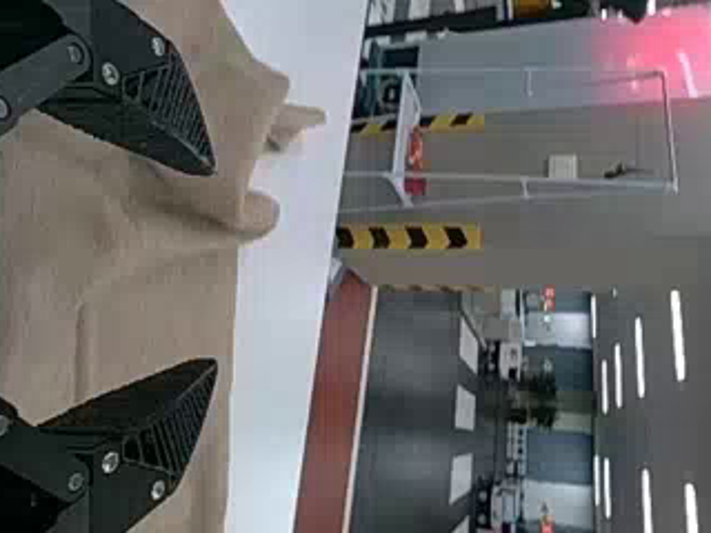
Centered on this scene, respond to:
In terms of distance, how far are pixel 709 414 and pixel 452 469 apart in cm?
302.7

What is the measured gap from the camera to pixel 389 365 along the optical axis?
3677mm

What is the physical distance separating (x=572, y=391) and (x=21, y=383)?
13.037 m

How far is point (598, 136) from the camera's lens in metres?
2.138

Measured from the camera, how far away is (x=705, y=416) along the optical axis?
4.588 m

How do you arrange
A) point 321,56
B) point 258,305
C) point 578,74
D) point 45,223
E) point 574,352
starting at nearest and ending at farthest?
point 45,223 → point 258,305 → point 321,56 → point 578,74 → point 574,352

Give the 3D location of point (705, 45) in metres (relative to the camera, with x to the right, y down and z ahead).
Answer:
(1.659, -1.051, 2.140)

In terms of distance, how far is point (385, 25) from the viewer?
2.150 metres

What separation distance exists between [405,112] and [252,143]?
6.282 feet

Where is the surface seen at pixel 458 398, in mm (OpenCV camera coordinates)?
(1411, 1800, 6481)

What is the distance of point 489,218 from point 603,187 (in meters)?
0.509

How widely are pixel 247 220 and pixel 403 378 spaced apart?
374.5cm

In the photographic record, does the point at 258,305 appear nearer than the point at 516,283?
Yes

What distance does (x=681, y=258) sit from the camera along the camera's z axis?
2.061 m

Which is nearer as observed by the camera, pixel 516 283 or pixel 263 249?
pixel 263 249

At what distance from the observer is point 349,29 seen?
2.346ft

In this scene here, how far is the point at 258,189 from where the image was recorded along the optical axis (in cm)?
50.6

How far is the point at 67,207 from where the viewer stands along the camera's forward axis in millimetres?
315

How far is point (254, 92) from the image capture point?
41.1cm

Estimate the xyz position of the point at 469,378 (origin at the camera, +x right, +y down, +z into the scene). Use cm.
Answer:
(180.2, 176.3, 746.7)

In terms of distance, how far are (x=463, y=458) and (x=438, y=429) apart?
1.872 meters

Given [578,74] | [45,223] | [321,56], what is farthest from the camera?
[578,74]

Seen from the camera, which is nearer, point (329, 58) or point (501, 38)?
point (329, 58)
